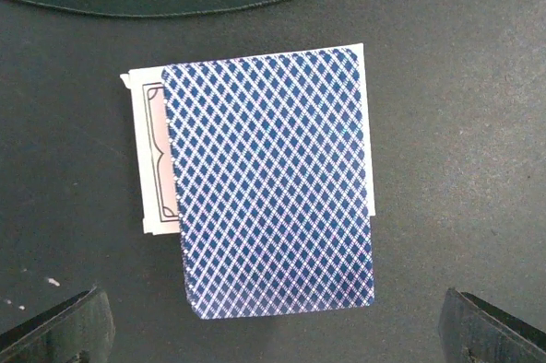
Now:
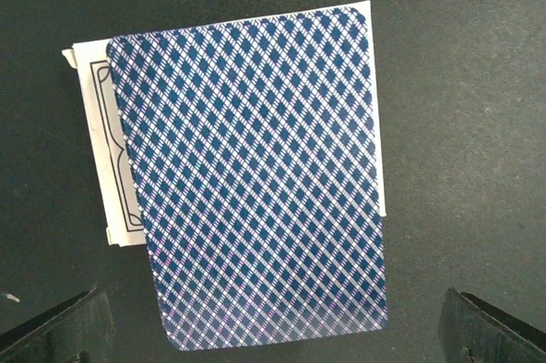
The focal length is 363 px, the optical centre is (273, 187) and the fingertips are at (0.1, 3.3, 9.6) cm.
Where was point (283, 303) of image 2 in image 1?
[288, 279]
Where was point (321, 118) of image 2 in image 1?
[322, 130]
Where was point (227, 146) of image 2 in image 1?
[249, 149]
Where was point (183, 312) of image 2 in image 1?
[206, 285]
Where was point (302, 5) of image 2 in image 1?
[310, 46]
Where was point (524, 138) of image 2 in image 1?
[493, 157]
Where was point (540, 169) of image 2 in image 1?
[507, 183]
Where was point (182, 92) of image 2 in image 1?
[217, 107]
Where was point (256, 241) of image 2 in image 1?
[268, 226]
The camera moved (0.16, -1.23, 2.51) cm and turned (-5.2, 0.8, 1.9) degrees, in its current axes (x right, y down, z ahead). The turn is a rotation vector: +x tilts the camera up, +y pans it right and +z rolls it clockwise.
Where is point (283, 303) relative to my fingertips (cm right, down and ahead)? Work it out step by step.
Match in image 1: (288, 279)
Lens distortion: small
Corrected for the turn = (288, 279) rotated by (5.2, -0.8, -1.9) degrees = (285, 244)
Parallax in y = 244 - 303 = -59 px
Pixels from centre = 244 - 187 = 57 px
Depth = (focal length * move down - pixels from centre * move ahead) / parallax = (363 * (-1.23) - 57 * 2.51) / (-59) = (-446.49 - 143.07) / (-59) = -589.56 / (-59) = 10.0 cm
Right of the camera = (x - centre x) * depth / focal length = (283 - 273) * 10.0 / 363 = 0.3 cm
Down from the camera = (y - centre y) * depth / focal length = (303 - 187) * 10.0 / 363 = 3.2 cm
Offset = (right, down, depth) - fingertips = (0.3, 3.2, 10.0) - (0.1, 3.3, 9.6) = (0.2, -0.1, 0.4) cm
Between the fingers? yes
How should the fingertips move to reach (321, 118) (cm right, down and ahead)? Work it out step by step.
Match in image 1: (322, 130)
Lens distortion: small
Corrected for the turn = (322, 130) rotated by (5.2, -0.8, -1.9) degrees = (315, 94)
Parallax in y = 94 - 118 = -24 px
Pixels from centre = 94 - 187 = -93 px
Depth = (focal length * move down - pixels from centre * move ahead) / parallax = (363 * (-1.23) - (-93) * 2.51) / (-24) = (-446.49 - (-233.43)) / (-24) = -213.06 / (-24) = 8.9 cm
Right of the camera = (x - centre x) * depth / focal length = (321 - 273) * 8.9 / 363 = 1.2 cm
Down from the camera = (y - centre y) * depth / focal length = (118 - 187) * 8.9 / 363 = -1.7 cm
Offset = (right, down, depth) - fingertips = (1.2, -1.7, 8.9) - (0.1, 3.3, 9.6) = (1.1, -5.0, -0.7) cm
Between the fingers? no
